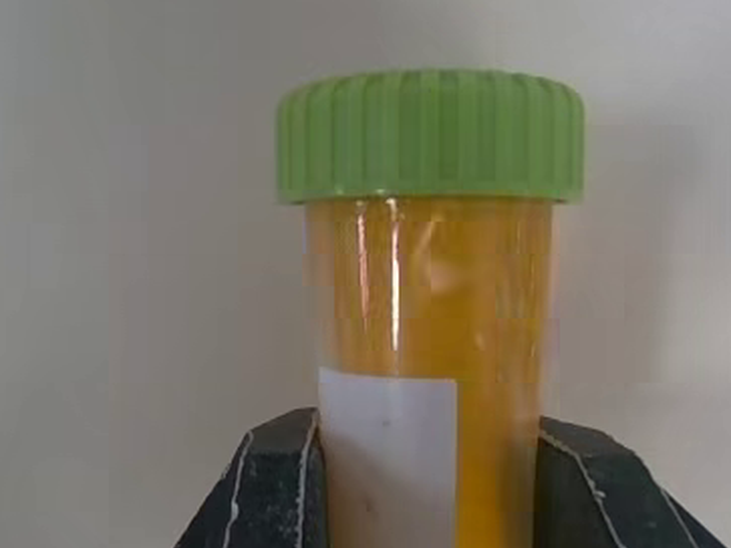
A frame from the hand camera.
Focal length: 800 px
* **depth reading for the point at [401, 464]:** 8 cm
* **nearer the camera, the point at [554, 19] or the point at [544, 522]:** the point at [544, 522]
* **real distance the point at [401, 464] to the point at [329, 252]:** 2 cm
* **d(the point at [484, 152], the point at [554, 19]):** 5 cm
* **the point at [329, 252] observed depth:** 8 cm
